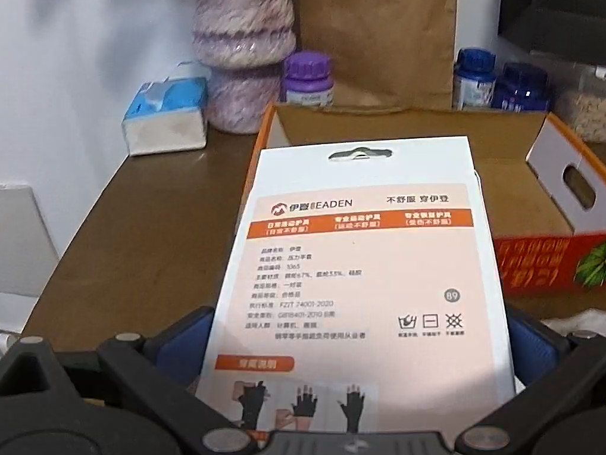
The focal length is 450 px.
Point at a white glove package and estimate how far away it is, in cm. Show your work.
Pixel: (364, 280)
Edges: (219, 291), (502, 291)
Size in the image = 502 - 219 = 283 px
True size: about 9.0 cm
Distance from the camera = focal length * true size / size in the image = 450 * 9.0 / 283 = 14.3 cm
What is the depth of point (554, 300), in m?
0.334
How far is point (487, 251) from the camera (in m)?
0.139
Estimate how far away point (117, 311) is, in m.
0.306
